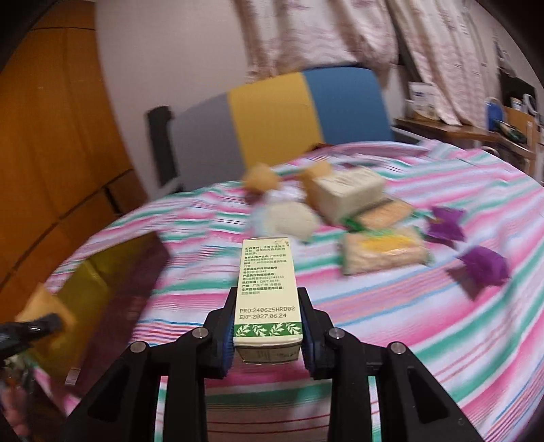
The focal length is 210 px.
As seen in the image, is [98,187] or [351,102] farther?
[98,187]

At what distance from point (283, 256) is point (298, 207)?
144mm

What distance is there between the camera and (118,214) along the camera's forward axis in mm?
1081

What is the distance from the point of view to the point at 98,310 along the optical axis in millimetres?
255

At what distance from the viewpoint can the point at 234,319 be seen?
0.304 ft

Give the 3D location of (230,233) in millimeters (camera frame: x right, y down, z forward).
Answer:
(-61, -7, 336)

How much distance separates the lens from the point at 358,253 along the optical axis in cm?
19.4

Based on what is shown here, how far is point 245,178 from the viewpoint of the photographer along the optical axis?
421mm

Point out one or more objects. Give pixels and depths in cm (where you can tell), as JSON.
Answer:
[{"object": "striped tablecloth", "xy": [425, 306], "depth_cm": 13.7}, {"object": "chair", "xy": [279, 116], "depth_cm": 84.0}, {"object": "orange wooden wall", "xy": [51, 136]}]

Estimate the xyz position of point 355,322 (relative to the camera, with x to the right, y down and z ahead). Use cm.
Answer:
(7.3, 7.1, 15.2)

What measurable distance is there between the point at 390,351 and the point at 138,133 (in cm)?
162.7

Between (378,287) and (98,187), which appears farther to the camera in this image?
(98,187)

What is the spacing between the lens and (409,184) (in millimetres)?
319

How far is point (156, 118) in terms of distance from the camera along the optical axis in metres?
0.969

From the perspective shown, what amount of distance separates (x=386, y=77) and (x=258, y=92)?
86.0cm

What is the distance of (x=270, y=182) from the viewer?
0.382 meters

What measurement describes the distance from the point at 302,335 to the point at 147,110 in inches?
61.04

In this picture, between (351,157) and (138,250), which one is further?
(351,157)
